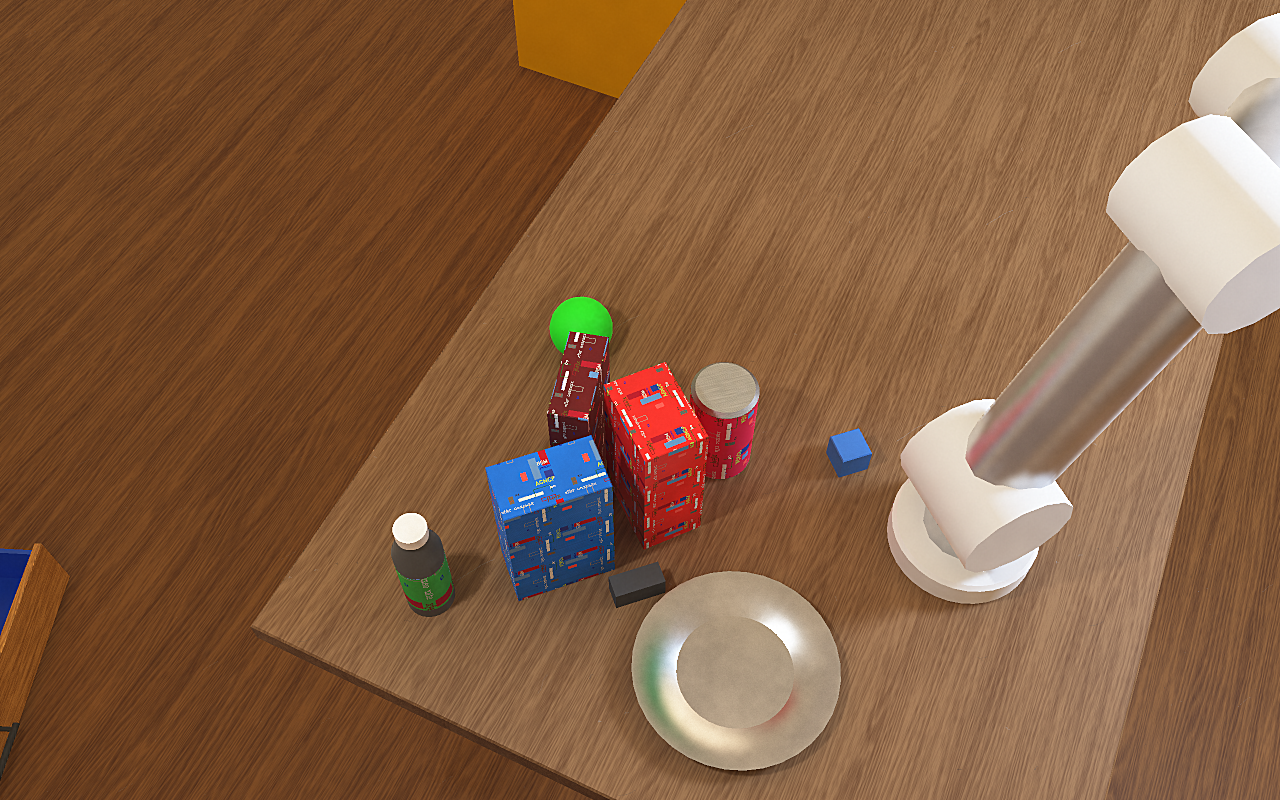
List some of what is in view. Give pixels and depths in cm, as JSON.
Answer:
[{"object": "cube", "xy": [848, 452], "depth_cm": 123.2}, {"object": "box", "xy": [554, 516], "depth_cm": 106.4}]

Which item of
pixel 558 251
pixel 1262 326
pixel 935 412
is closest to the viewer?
pixel 935 412

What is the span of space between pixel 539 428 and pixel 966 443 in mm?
442

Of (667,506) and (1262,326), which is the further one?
(1262,326)

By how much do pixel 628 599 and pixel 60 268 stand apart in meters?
1.920

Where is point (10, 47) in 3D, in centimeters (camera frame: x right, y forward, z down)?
(-152.9, 296.5, -85.6)

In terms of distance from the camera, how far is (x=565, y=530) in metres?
1.092

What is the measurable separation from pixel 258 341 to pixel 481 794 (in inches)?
41.14

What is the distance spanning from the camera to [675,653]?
1140 mm

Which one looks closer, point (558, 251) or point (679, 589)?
point (679, 589)

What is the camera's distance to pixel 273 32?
3.001m

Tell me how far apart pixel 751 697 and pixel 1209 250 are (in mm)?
548

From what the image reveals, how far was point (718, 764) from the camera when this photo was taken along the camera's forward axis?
1.071 m

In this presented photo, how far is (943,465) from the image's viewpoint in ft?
3.602

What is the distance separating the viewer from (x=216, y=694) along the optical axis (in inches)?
81.07

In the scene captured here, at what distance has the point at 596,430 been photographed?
1.160 m

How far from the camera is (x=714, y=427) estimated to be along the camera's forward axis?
45.97 inches

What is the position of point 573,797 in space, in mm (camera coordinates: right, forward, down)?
(-107, 1966, 640)
